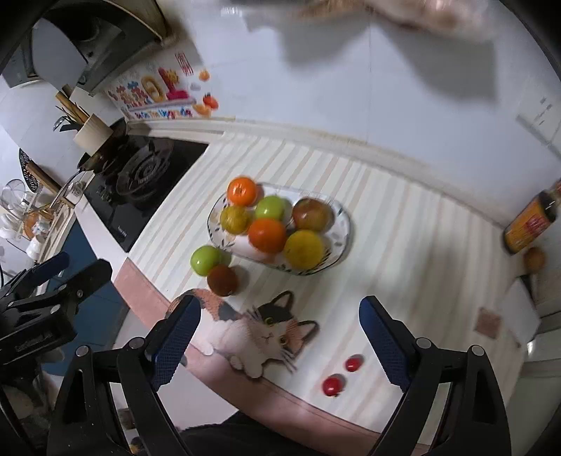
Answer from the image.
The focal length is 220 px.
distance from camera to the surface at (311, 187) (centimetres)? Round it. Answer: 44 cm
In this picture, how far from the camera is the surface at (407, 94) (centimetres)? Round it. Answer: 25 cm
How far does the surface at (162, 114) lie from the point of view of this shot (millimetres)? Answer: 684 mm
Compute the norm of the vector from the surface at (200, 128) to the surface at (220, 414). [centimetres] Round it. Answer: 138 cm
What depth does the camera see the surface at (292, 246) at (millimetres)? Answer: 324 mm
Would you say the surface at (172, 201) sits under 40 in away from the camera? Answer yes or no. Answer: Yes
